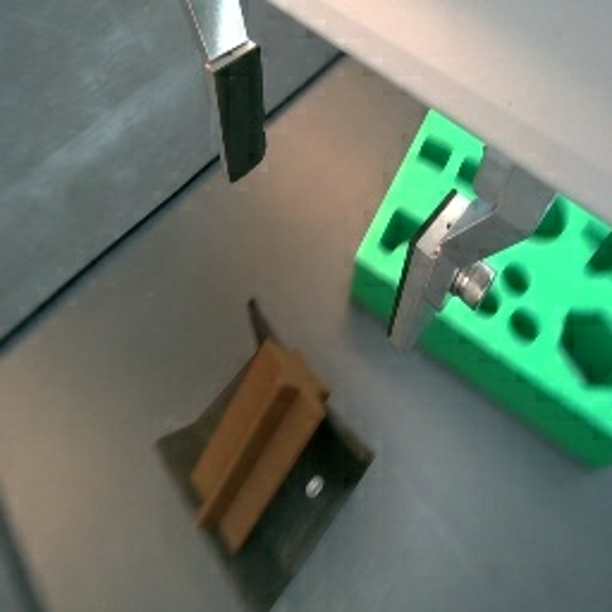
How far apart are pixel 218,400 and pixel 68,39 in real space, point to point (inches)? Roughly 11.4 inches.
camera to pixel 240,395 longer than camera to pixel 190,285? no
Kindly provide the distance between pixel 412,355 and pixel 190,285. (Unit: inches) I'd say 8.5 inches.
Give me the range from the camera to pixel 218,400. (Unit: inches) It's 12.6 inches away.
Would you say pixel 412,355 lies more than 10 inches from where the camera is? yes
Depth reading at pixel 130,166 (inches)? I'd estimate 14.8 inches.
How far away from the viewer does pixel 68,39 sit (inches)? Around 13.6 inches.
